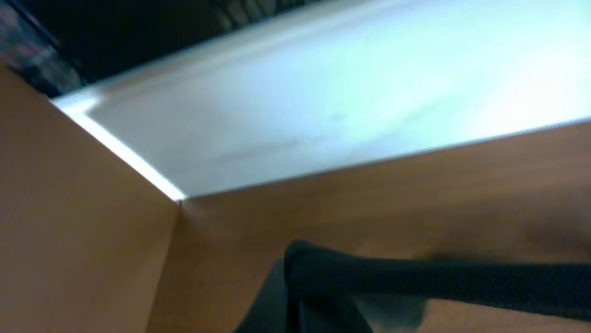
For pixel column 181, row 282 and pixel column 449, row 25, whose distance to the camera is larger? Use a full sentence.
Of pixel column 181, row 282 and pixel column 449, row 25, the one with the larger depth is pixel column 181, row 282.
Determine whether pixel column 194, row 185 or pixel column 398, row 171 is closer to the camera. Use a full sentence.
Between pixel column 398, row 171 and pixel column 194, row 185, the nearer to the camera turns out to be pixel column 398, row 171.
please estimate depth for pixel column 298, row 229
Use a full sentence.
In camera coordinates, pixel column 298, row 229 has a depth of 71.0 cm.
